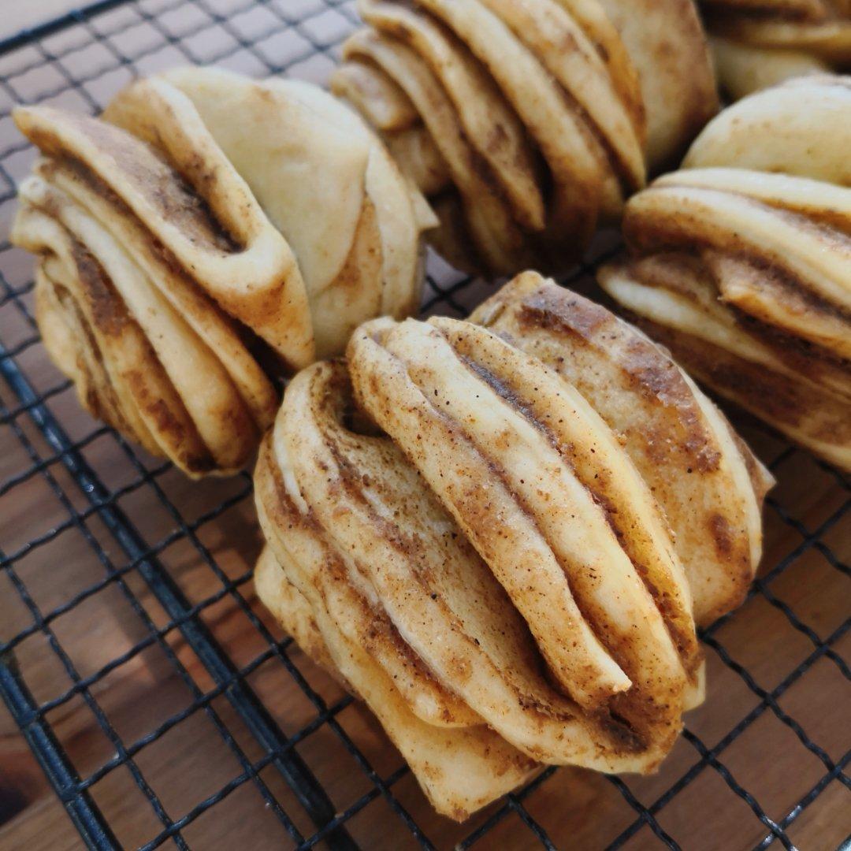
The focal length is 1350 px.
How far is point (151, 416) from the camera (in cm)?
21.9
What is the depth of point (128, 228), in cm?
21.2
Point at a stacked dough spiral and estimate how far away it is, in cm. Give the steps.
Location: (507, 537)
Endpoints: (362, 328), (659, 758)
Apparent span = √((659 - 362)² + (758 - 328)²) = 523 px
Physical span ≈ 7.5 cm
Depth = focal length × physical span / apparent span = 1350 × 7.5 / 523 = 19.4 cm
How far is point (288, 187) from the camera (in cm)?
22.2
